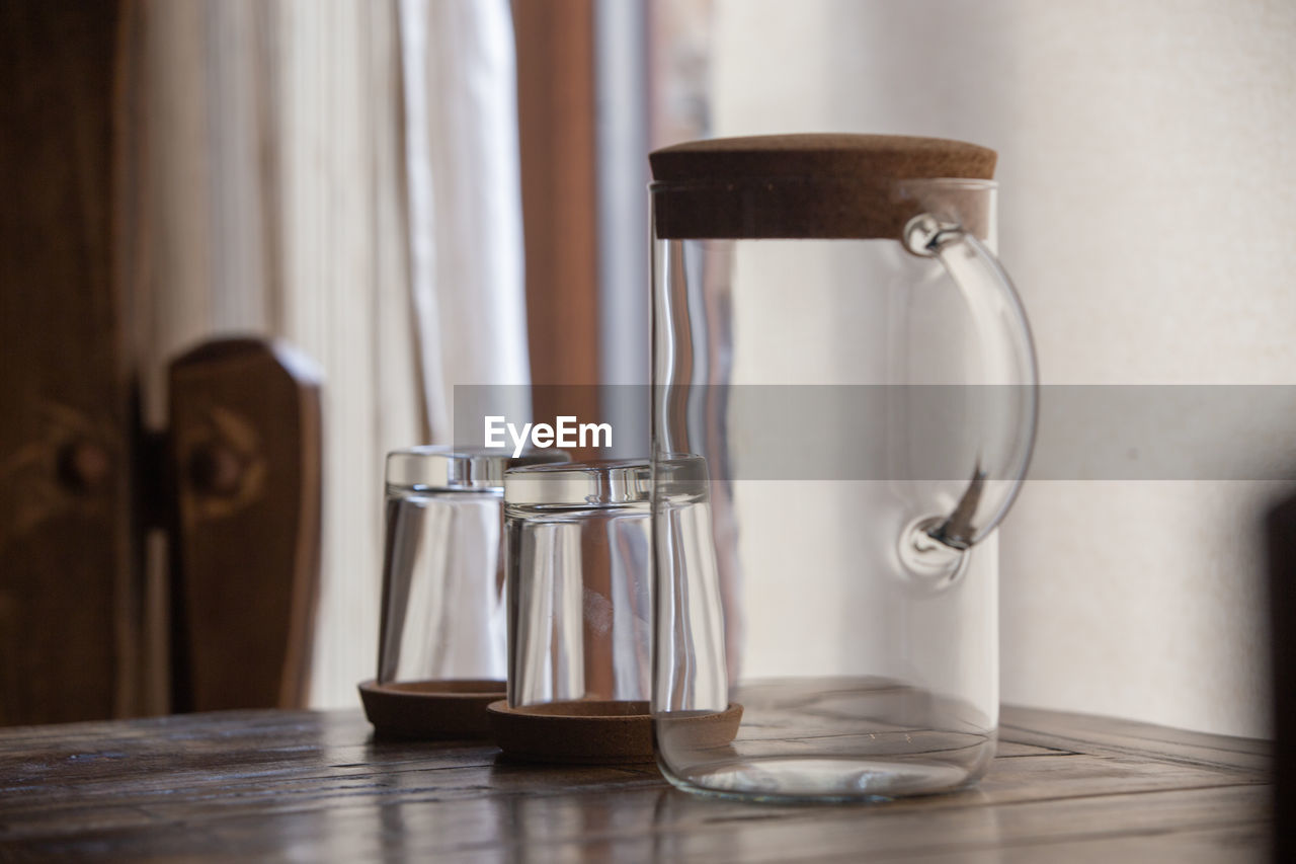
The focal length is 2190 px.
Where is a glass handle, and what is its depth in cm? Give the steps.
Pixel: (999, 410)
Opposite edges: (958, 568), (984, 244)
Size in pixels = √((984 − 958)² + (568 − 244)²) = 325 px
Real size ≈ 10.1 cm
Distance from the camera = focal length × real size / size in pixels = 2190 × 10.1 / 325 = 68.1 cm
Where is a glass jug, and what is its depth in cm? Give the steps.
Pixel: (832, 462)
Opposite edges: (827, 794), (832, 135)
Size in pixels = √((832 − 827)² + (794 − 135)²) = 659 px
Real size ≈ 20.8 cm
Distance from the camera = focal length × real size / size in pixels = 2190 × 20.8 / 659 = 69.1 cm
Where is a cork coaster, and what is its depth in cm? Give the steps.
Pixel: (592, 730)
Opposite edges: (494, 730), (737, 725)
Size in pixels = √((737 − 494)² + (730 − 725)²) = 243 px
Real size ≈ 8.8 cm
Distance from the camera = focal length × real size / size in pixels = 2190 × 8.8 / 243 = 79.3 cm
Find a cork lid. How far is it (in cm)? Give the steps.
Pixel: (804, 183)
Opposite edges: (653, 197), (993, 170)
Size in pixels = √((993 − 653)² + (197 − 170)²) = 341 px
Real size ≈ 10.8 cm
Distance from the camera = focal length × real size / size in pixels = 2190 × 10.8 / 341 = 69.4 cm
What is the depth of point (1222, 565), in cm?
103.2
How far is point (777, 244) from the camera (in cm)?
69.0
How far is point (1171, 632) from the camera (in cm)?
108.1
